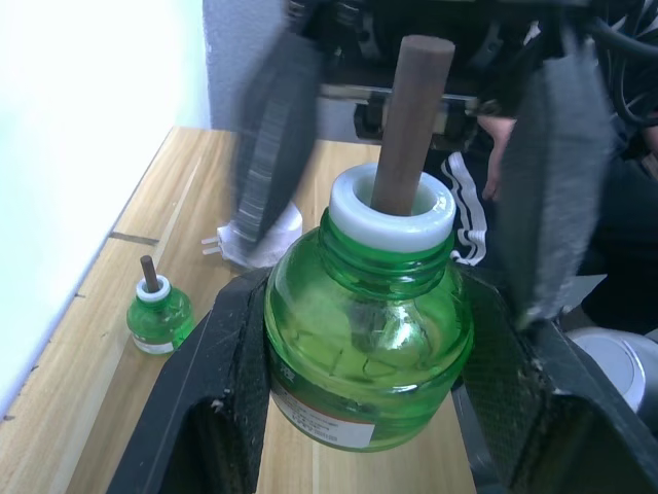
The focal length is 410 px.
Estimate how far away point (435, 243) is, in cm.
6.6
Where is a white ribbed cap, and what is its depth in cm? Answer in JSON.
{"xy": [418, 232], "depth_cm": 6.4}
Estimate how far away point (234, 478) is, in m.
0.065
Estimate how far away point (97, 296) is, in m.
0.323
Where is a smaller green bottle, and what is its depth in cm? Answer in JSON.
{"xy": [160, 318], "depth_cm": 25.6}
